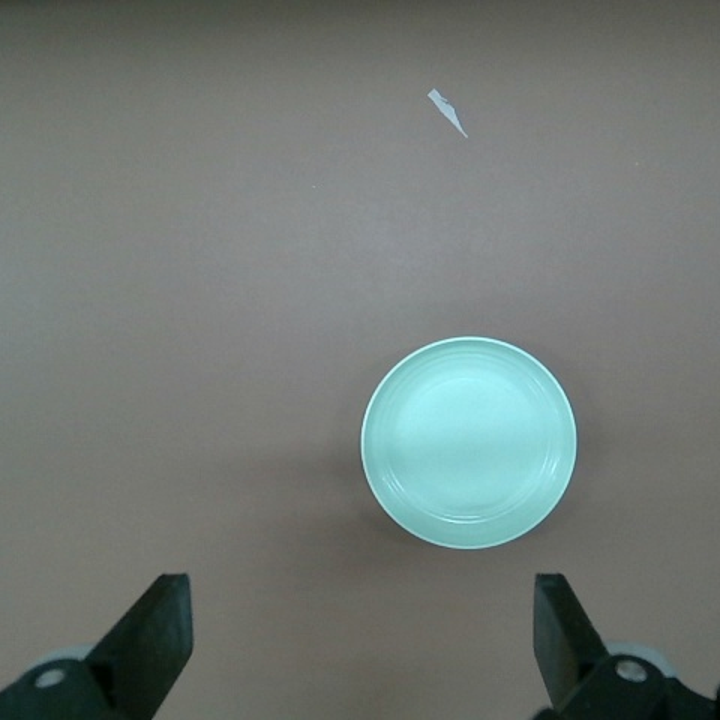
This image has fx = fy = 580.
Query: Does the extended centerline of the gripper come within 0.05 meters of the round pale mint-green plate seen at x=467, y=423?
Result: Nope
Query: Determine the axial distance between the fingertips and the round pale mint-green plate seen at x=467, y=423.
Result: 38.8 centimeters
